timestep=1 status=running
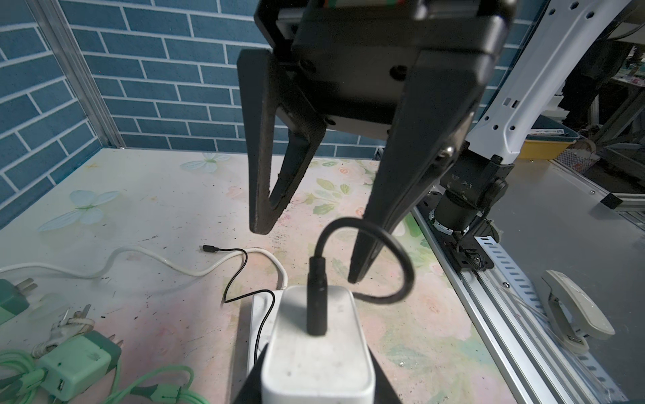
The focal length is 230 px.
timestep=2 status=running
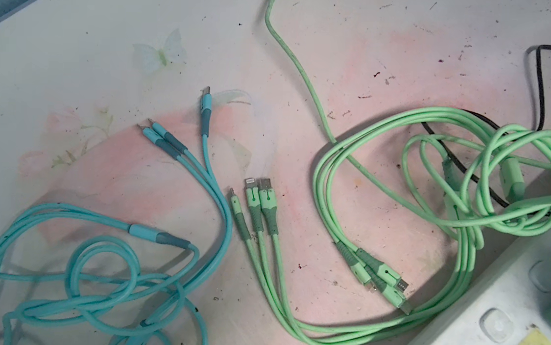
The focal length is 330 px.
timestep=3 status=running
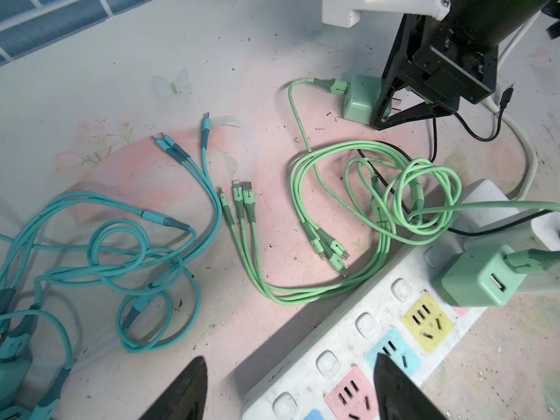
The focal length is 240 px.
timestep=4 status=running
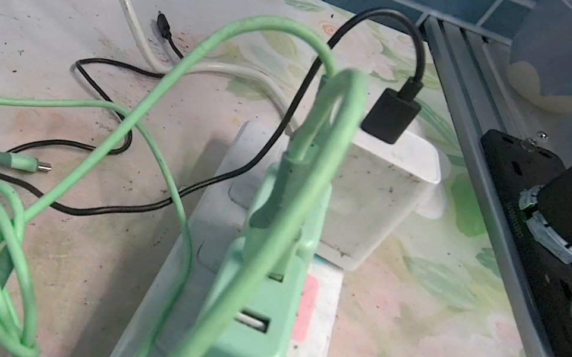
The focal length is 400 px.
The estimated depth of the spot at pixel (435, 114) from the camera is 16 inches.
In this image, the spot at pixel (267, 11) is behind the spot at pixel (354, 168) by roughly 9 inches.
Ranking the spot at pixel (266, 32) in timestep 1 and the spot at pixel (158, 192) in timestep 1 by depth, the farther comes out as the spot at pixel (158, 192) in timestep 1.
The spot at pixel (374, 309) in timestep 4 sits 9 inches from the camera.
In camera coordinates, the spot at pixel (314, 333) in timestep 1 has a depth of 3 inches.
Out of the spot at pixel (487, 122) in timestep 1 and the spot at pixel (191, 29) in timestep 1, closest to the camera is the spot at pixel (487, 122) in timestep 1.
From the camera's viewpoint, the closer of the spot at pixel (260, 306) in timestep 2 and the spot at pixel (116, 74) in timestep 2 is the spot at pixel (260, 306) in timestep 2.
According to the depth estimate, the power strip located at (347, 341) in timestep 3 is 7 inches from the camera.
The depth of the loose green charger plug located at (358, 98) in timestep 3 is 10 inches.
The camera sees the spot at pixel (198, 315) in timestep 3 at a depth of 8 inches.
